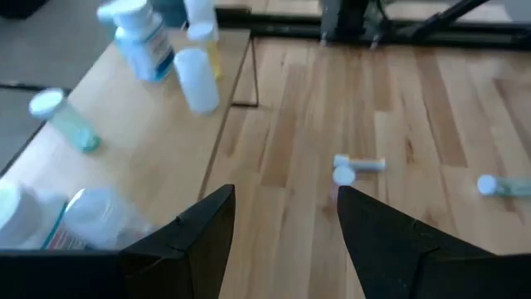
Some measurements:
The white-lidded jar at pixel (52, 109) has a depth from the camera of two hundred twenty-two millimetres.
Measured against the claw, the white-lidded jar at pixel (52, 109) lies left.
